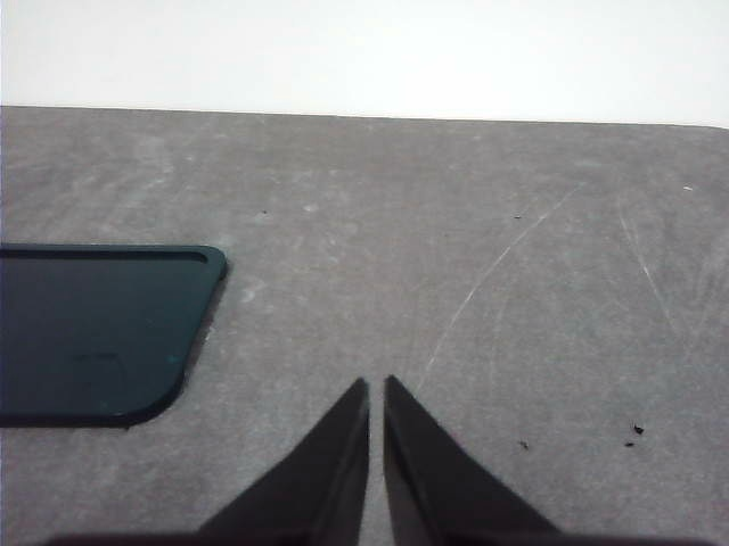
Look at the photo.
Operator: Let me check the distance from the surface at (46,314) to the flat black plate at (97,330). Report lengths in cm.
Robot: approx. 4.0 cm
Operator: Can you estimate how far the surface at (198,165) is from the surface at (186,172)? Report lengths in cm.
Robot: approx. 2.0 cm
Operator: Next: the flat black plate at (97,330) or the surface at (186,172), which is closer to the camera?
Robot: the flat black plate at (97,330)
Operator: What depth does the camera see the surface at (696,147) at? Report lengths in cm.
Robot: approx. 64.4 cm
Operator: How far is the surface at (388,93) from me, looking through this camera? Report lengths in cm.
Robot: approx. 67.5 cm
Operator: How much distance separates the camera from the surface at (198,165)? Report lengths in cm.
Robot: approx. 53.5 cm
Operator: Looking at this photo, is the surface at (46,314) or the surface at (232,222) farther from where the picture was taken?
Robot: the surface at (232,222)
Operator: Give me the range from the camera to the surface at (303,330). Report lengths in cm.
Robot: approx. 32.1 cm
